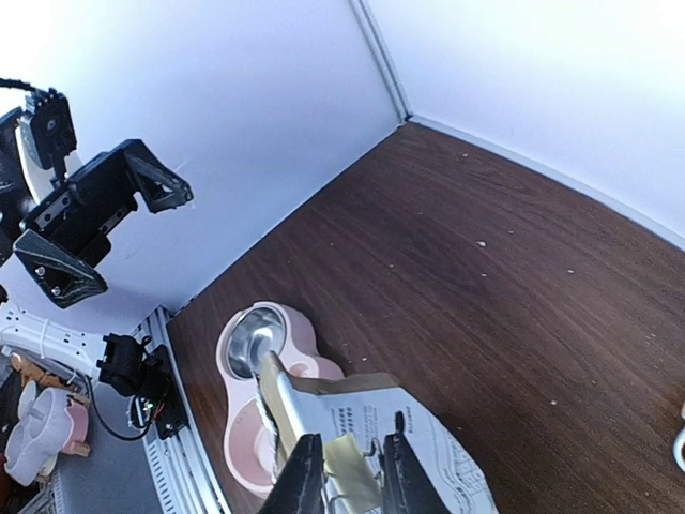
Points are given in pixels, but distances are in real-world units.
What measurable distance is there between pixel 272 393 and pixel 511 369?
1.030 feet

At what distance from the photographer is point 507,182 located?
56.0 cm

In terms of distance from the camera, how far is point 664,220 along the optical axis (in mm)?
388

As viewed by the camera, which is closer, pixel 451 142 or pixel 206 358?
pixel 206 358

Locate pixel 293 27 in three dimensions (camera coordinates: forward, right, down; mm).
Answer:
(604, -104, -439)

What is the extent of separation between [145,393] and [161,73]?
556 millimetres

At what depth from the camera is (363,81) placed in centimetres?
74.4

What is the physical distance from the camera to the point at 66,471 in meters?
0.541

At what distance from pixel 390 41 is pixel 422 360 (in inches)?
24.53

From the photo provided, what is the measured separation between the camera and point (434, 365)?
1.419 ft

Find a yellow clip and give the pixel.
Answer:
(348, 460)

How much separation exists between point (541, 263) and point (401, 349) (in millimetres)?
224

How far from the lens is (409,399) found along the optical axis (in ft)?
0.820

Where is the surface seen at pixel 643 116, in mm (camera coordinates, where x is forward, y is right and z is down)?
(329, 374, -174)

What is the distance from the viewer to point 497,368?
39.5 centimetres

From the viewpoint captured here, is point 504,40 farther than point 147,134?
No

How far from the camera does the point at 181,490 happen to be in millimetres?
442

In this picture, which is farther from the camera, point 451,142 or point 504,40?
point 451,142
